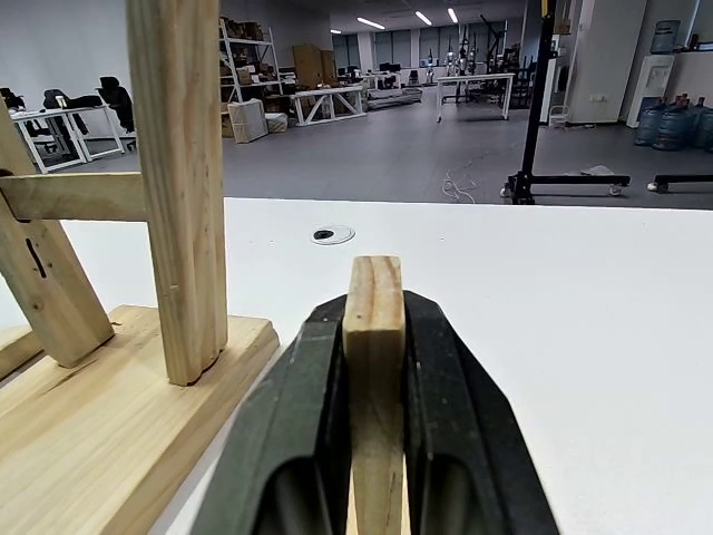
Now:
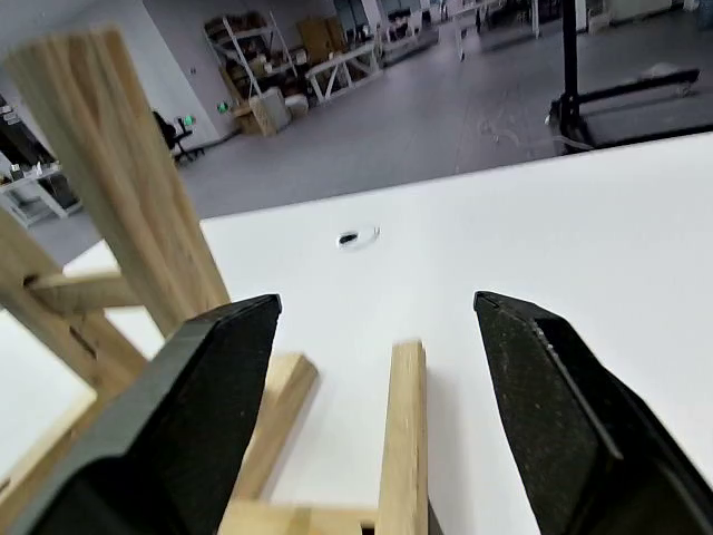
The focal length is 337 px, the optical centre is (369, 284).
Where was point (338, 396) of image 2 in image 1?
hidden
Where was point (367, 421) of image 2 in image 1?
hidden
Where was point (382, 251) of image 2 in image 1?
[355, 251]
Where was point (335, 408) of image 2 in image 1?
hidden
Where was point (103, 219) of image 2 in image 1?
moved
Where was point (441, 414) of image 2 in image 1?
hidden
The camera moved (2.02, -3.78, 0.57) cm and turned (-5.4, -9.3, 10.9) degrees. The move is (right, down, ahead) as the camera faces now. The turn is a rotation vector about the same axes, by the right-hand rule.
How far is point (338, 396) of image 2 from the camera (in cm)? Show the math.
In image 1: hidden, so can't triangulate
Depth by eye: about 24.0 cm
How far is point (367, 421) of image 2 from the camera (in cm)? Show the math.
In image 1: hidden, so can't triangulate
Depth by eye: about 21.8 cm
